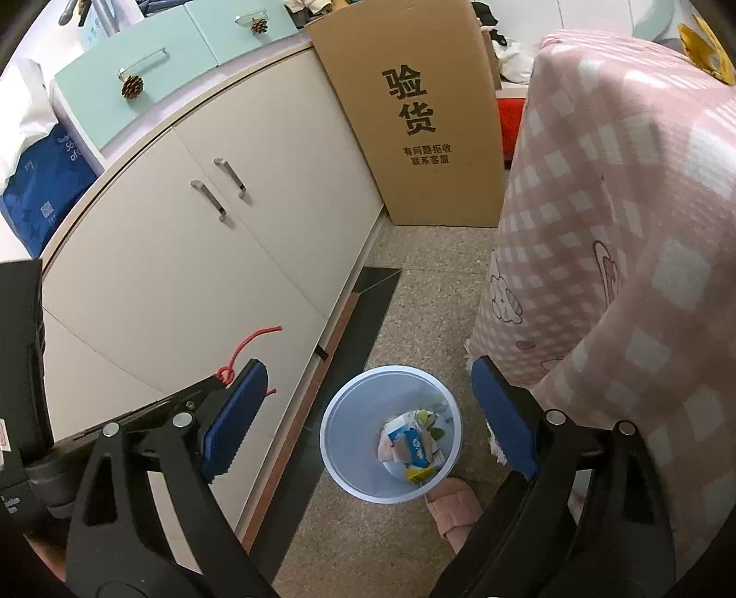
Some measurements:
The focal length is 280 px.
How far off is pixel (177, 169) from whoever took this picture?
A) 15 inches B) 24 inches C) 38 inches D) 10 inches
A)
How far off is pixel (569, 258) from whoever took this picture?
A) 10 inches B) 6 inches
B)
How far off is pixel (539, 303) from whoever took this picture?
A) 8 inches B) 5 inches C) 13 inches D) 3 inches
A)
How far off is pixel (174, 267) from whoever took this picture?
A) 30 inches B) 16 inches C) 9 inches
B)
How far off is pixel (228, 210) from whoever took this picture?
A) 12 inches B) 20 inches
B)
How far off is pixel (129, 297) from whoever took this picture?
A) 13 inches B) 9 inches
A)
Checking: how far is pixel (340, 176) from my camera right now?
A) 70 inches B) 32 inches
B)
